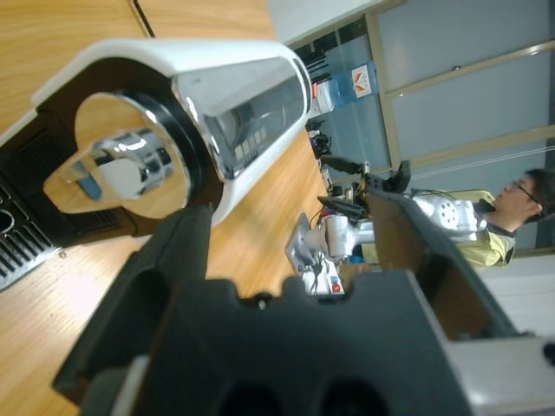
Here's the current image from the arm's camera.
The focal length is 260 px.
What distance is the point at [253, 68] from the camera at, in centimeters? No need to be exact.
16 centimeters.
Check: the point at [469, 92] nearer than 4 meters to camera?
Yes.
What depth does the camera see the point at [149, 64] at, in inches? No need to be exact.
4 inches.
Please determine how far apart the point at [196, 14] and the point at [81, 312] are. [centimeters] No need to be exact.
52 centimeters.
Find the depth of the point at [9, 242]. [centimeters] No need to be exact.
18 centimeters.
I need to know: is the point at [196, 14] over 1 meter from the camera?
No.
